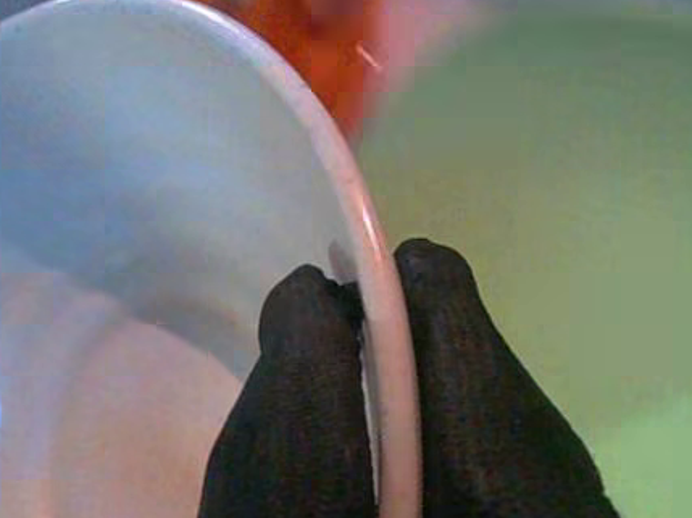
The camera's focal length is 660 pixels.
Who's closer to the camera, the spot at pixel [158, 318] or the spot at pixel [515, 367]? The spot at pixel [515, 367].
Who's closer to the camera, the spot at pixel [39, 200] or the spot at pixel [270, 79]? The spot at pixel [270, 79].
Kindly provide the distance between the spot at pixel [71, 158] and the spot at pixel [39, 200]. 1.6 cm.
